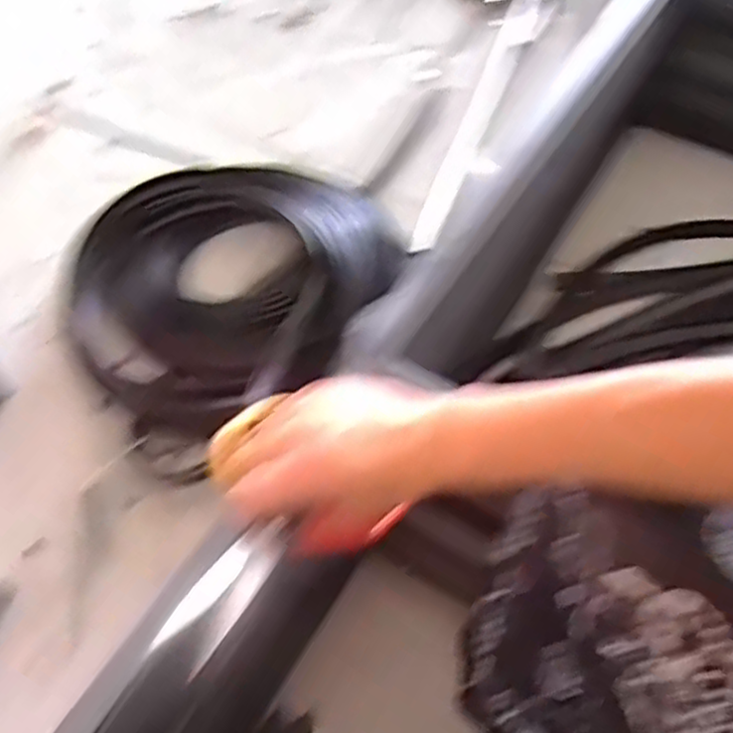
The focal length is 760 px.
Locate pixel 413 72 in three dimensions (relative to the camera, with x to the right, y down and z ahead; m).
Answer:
(0.097, -0.607, 1.576)

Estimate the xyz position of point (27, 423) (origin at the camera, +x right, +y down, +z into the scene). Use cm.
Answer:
(-47.2, 7.9, 106.3)

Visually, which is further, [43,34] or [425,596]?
[43,34]

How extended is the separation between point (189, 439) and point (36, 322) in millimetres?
368

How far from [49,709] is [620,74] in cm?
106.9

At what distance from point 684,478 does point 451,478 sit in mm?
119

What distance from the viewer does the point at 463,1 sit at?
1.731 metres

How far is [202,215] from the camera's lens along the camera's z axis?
1.174m

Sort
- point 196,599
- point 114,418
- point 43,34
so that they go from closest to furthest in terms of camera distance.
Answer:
point 196,599, point 114,418, point 43,34

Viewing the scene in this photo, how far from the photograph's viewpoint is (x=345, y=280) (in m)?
1.100

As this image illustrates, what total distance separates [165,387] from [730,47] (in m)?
1.076

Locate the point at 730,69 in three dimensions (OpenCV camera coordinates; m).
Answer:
(0.620, -0.506, 1.301)

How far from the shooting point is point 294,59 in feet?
5.324

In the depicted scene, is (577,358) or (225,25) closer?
(577,358)

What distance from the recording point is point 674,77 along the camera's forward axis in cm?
124.6

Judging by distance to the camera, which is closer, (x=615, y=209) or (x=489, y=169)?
(x=489, y=169)

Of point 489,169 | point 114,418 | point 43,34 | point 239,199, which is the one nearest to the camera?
point 114,418

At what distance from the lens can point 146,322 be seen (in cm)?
112.0

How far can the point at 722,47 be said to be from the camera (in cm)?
127.7

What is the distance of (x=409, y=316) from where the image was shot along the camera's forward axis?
75.1 centimetres

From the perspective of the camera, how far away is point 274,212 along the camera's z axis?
1.188 metres

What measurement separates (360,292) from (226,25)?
86.9 centimetres

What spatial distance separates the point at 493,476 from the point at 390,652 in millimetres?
503
